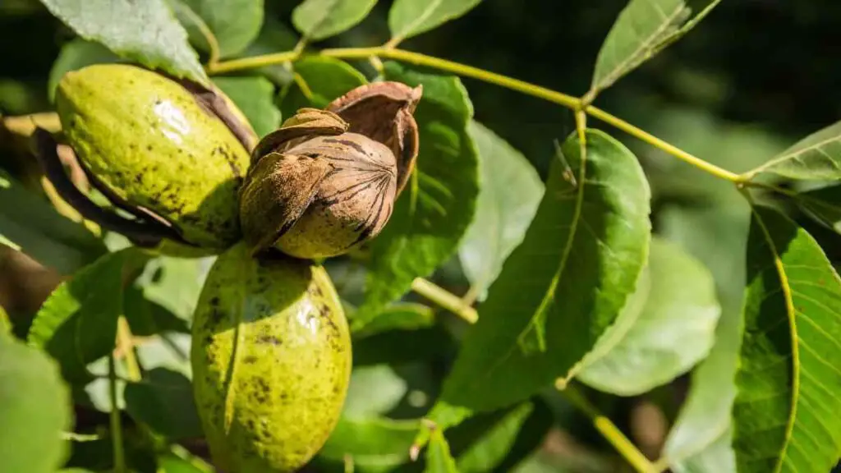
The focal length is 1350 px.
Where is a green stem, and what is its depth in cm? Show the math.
Pixel: (494, 80)
Edges: (212, 67), (742, 176)
Apparent size = sqrt((742 - 212)^2 + (176 - 67)^2) = 541 px
Physical size: about 12.8 cm
Distance = focal length * physical size / apparent size = 1350 * 12.8 / 541 = 31.9 cm
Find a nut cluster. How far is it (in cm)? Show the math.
Pixel: (228, 165)
Edges: (39, 148), (406, 178)
Apparent size = sqrt((406 - 39)^2 + (178 - 148)^2) = 368 px
Physical size: about 7.6 cm
Distance = focal length * physical size / apparent size = 1350 * 7.6 / 368 = 27.9 cm
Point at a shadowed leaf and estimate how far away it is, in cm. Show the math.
Pixel: (557, 283)
Edges: (456, 423), (632, 155)
Apparent size = sqrt((632 - 456)^2 + (423 - 155)^2) = 321 px
Physical size: about 7.3 cm
Distance = focal length * physical size / apparent size = 1350 * 7.3 / 321 = 30.7 cm
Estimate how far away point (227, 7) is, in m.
0.333
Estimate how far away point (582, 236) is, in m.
0.306
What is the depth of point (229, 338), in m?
0.272
